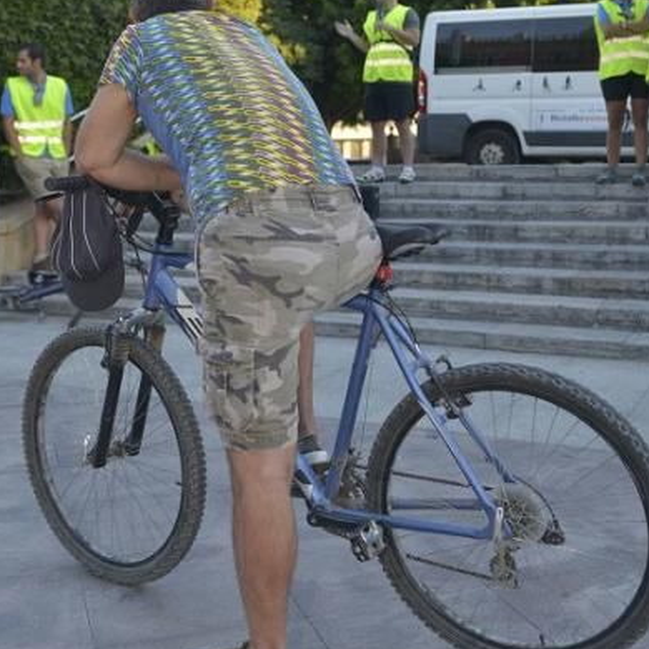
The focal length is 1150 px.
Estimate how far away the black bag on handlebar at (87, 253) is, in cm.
299.6
